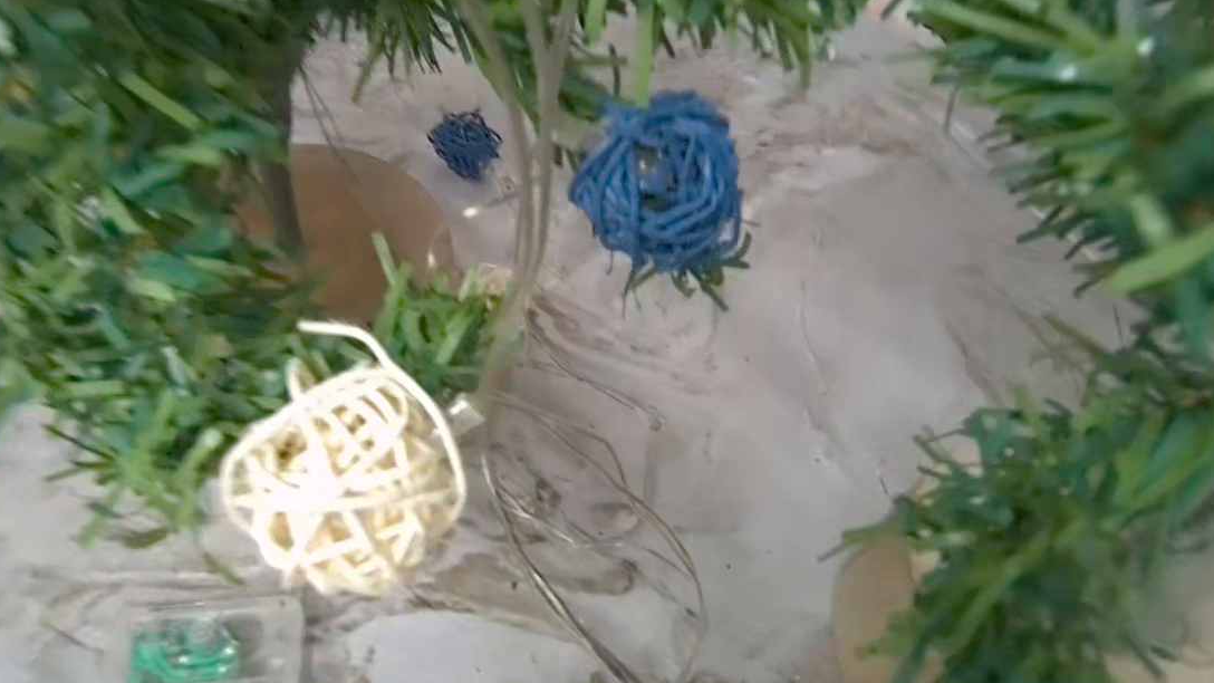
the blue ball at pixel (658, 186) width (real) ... 2.9 centimeters
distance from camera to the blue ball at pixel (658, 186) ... 12.8 centimeters
